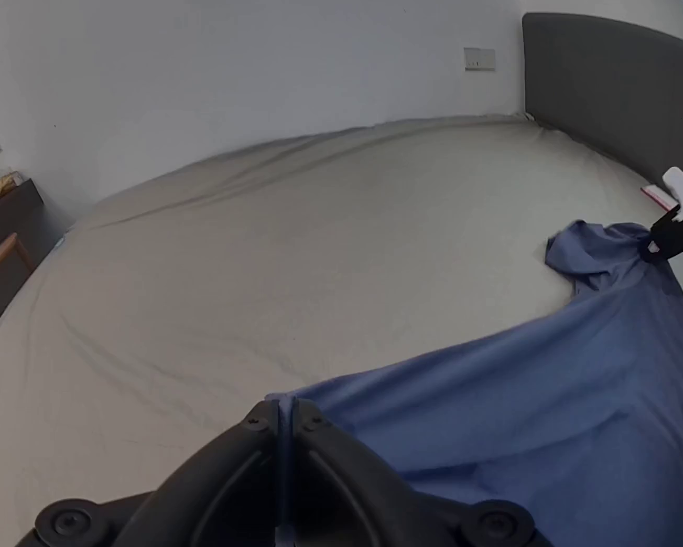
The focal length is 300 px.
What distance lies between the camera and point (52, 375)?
0.31 meters

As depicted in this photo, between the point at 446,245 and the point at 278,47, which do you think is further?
the point at 278,47

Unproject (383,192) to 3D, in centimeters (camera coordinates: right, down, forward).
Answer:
(9.5, -17.4, 62.9)

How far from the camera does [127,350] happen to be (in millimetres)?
352

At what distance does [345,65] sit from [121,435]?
119.4 cm

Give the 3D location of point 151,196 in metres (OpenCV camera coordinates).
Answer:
(-0.610, -0.257, 0.814)

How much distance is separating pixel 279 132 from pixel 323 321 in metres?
0.89

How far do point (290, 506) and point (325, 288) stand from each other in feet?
1.13

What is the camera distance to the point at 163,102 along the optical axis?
817 mm

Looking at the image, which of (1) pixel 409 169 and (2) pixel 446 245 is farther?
(1) pixel 409 169

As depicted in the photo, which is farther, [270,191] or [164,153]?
[164,153]

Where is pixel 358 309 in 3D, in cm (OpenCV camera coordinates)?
(2.2, 4.7, 38.7)

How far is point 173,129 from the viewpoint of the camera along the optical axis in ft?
2.92

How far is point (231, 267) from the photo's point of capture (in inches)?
18.95

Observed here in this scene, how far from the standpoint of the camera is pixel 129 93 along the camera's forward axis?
751 millimetres

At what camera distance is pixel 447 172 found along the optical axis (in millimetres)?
685

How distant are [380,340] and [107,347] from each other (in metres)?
0.41

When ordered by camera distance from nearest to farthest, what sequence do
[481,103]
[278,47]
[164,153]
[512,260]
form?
[512,260] → [278,47] → [164,153] → [481,103]

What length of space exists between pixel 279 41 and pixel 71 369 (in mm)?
1102

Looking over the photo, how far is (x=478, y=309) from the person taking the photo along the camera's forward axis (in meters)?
0.36

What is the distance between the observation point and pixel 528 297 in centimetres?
36.9

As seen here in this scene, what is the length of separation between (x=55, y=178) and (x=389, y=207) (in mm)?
1338

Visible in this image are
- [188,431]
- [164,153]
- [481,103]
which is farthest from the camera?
[481,103]
